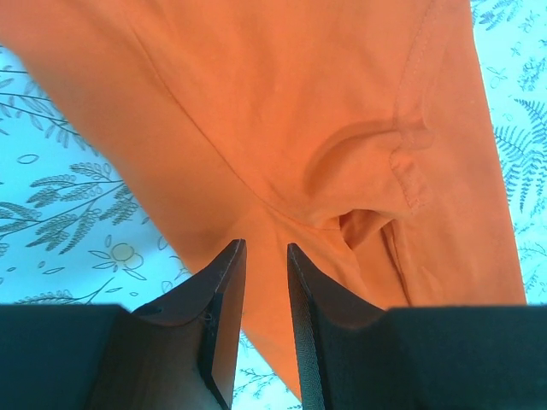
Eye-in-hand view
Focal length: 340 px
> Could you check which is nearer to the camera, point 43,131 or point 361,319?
Of point 43,131 and point 361,319, the lower depth value goes to point 361,319.
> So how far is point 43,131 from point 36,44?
Measured point to point, point 43,131 and point 36,44 are 3.5 cm apart.
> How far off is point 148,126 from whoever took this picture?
The camera sees point 148,126 at a depth of 15.8 cm.
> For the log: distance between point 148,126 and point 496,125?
Measured point to point, point 148,126 and point 496,125 are 24.0 cm apart.
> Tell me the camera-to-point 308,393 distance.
Point 308,393 lies at roughly 7.0 cm from the camera.
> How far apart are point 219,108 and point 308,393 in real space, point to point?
The segment joining point 219,108 and point 308,393 has a length of 13.7 cm.
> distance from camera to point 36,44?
The distance between the lens and point 36,44 is 13.4 cm.
